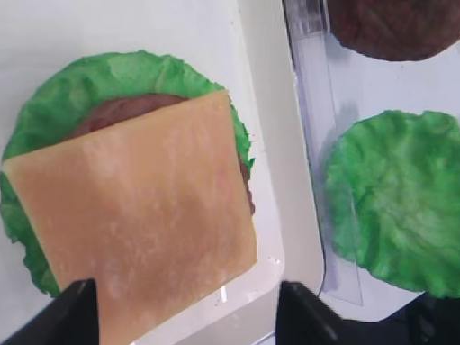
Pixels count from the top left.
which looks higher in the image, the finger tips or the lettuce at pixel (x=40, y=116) the lettuce at pixel (x=40, y=116)
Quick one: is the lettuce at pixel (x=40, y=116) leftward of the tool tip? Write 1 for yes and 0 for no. 1
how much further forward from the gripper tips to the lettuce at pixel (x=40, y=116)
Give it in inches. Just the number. 2.8
